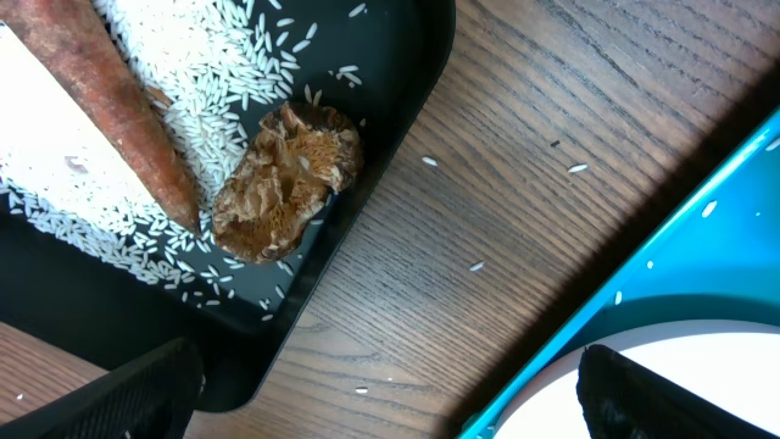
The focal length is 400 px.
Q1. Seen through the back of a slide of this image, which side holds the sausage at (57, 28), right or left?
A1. Right

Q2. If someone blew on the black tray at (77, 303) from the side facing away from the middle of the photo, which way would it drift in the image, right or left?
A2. Right

